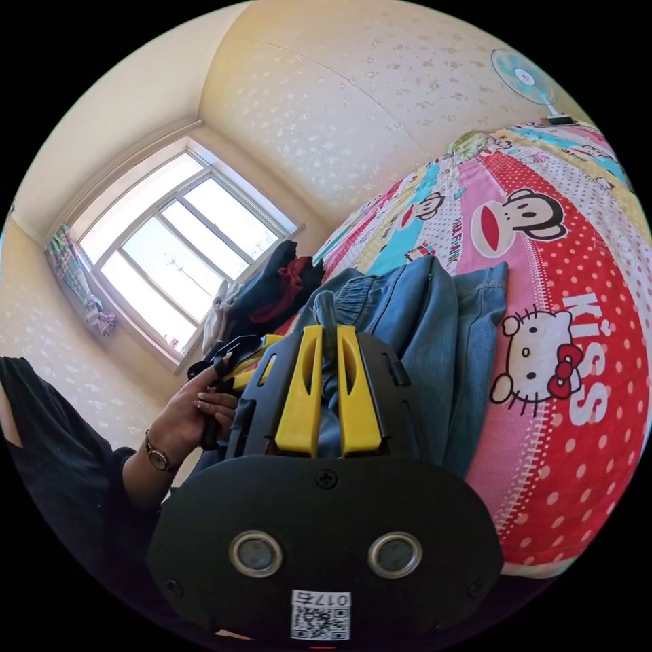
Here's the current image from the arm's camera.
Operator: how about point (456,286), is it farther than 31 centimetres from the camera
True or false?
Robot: False.
